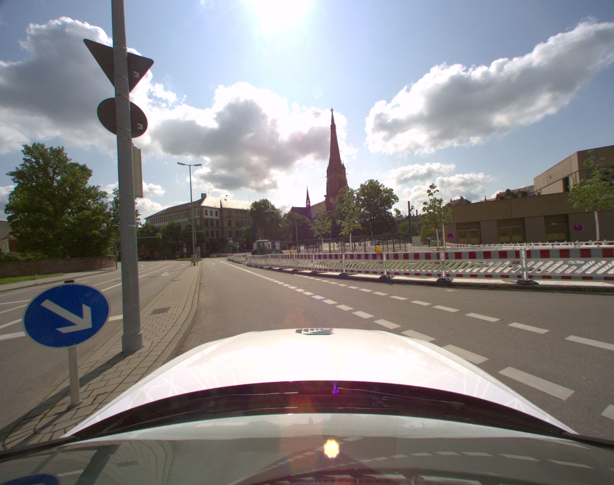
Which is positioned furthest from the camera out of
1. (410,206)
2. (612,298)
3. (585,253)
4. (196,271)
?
(410,206)

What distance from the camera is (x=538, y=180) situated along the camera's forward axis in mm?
24726

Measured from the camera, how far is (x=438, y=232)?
16478 millimetres

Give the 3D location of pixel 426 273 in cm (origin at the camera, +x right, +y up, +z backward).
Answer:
(426, -120, -852)

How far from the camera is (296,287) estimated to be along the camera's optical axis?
27.6 ft

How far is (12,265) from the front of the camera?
1166 inches

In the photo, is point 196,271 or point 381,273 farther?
point 196,271

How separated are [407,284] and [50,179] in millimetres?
61328

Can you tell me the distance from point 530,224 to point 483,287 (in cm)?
1752

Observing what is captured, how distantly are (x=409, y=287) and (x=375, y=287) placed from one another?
3.52ft

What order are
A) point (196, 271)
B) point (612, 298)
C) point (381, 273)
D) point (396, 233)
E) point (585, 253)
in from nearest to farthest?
point (612, 298) → point (585, 253) → point (381, 273) → point (196, 271) → point (396, 233)

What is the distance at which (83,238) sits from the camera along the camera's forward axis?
39204mm

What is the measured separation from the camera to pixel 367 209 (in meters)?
68.5

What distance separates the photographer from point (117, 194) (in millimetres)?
45836

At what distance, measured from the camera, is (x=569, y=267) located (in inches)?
328

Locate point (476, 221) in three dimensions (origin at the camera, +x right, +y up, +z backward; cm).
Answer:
(1515, 181, -2102)

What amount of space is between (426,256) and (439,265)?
6956 mm

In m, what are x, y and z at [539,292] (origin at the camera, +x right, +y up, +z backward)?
(6.49, -1.45, -6.54)

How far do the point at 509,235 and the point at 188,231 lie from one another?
8291 cm

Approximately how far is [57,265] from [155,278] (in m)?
32.9

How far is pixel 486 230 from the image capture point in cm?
2043

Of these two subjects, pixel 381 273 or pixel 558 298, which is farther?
pixel 381 273
